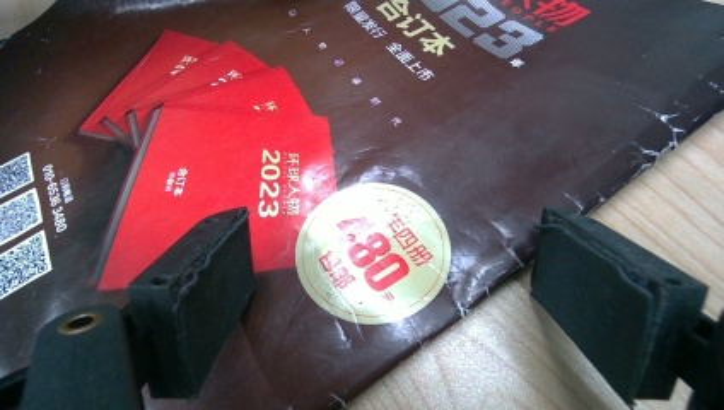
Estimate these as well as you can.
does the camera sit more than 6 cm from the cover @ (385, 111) Yes.
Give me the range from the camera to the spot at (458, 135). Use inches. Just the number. 4.8
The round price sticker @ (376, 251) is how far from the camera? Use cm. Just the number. 10.4
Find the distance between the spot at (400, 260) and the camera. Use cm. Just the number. 10.2
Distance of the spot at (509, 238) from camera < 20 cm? Yes.
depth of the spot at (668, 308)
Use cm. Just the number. 5.5
